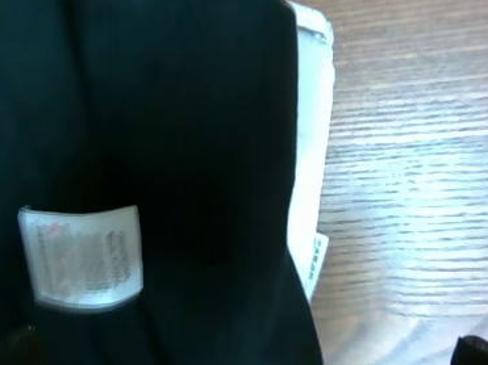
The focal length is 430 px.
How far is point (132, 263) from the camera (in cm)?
11.7
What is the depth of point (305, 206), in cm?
17.4
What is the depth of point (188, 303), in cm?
12.6
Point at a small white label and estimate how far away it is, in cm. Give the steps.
Pixel: (80, 246)
Endpoints: (27, 260), (140, 257)
Apparent size = sqrt((140 - 27)^2 + (260 - 257)^2) = 113 px
True size ≈ 3.1 cm
Depth = focal length * true size / apparent size = 430 * 3.1 / 113 = 11.8 cm
